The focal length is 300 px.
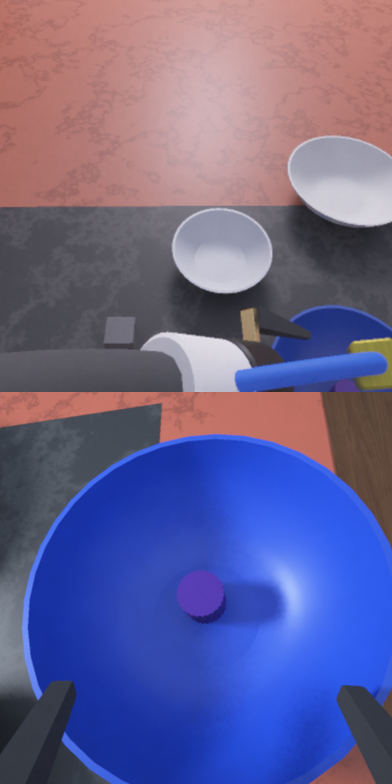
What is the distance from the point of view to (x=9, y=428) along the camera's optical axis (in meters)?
0.264

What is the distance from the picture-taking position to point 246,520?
7.15 inches

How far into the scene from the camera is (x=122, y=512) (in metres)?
0.176

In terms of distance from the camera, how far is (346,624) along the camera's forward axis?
0.144m

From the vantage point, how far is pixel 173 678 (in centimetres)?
17.6

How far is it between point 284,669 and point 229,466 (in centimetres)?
11.4

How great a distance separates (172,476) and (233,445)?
0.039 metres

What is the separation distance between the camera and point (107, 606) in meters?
0.181

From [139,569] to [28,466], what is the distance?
0.152 metres

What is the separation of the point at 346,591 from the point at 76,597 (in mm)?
143

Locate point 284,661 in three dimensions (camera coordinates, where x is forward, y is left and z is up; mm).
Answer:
(164, -48, -40)

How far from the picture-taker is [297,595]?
17.1 cm

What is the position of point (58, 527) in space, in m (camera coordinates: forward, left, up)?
(0.152, 0.072, 0.031)

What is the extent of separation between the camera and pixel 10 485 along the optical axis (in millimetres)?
245

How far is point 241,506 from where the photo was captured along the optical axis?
7.04 inches

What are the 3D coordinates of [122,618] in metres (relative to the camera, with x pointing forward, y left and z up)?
(0.185, 0.047, -0.019)

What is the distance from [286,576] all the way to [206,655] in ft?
0.218
